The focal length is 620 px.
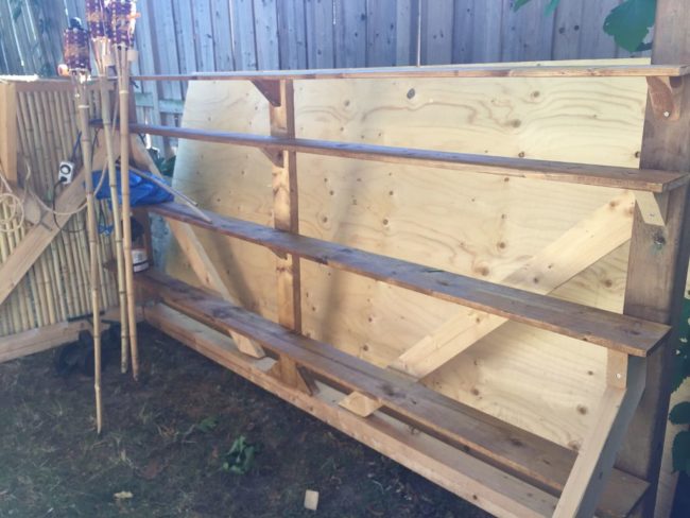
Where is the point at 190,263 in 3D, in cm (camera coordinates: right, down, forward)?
(-93, 3, 370)

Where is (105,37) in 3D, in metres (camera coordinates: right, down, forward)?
(-1.06, -0.98, 2.72)

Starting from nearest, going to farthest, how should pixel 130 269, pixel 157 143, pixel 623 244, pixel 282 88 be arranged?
pixel 623 244
pixel 282 88
pixel 130 269
pixel 157 143

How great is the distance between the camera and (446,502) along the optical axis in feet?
7.65

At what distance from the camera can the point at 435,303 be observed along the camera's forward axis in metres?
2.53

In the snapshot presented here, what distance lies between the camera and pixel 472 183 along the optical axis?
7.79ft

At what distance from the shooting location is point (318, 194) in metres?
2.94

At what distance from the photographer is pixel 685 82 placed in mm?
1503

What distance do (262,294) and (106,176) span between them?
1035 mm

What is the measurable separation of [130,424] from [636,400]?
2200 millimetres

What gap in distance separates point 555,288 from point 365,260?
2.24 feet

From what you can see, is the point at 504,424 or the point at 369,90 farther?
the point at 369,90

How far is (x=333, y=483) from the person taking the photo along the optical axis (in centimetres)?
246

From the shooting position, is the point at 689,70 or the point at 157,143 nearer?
the point at 689,70

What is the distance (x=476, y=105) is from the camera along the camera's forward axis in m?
2.35

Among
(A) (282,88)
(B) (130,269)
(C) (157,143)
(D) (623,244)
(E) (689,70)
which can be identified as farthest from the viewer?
(C) (157,143)

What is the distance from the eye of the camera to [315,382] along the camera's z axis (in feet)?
9.40

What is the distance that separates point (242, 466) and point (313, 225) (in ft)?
3.73

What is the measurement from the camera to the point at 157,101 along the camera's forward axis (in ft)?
15.3

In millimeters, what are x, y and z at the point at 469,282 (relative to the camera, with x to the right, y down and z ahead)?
(417, 80, 2064)

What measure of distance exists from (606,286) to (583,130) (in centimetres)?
53

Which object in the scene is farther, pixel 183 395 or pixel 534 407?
pixel 183 395

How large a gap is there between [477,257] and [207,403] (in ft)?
5.01
